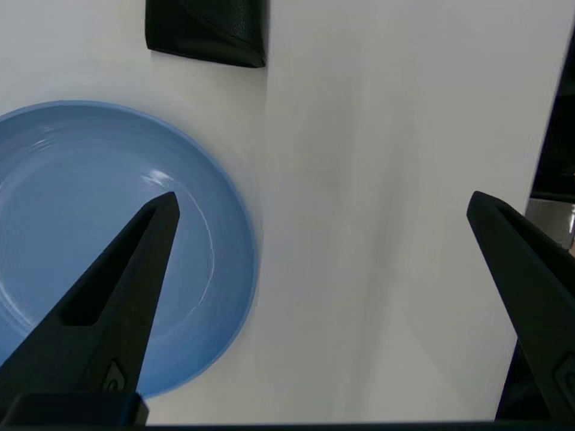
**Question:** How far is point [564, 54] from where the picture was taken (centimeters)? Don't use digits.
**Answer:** Twenty-seven centimetres

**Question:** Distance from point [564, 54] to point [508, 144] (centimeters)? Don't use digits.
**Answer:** Seven centimetres

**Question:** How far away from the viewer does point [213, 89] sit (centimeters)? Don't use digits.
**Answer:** Twenty-five centimetres

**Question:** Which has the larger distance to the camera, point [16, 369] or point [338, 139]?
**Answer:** Point [338, 139]

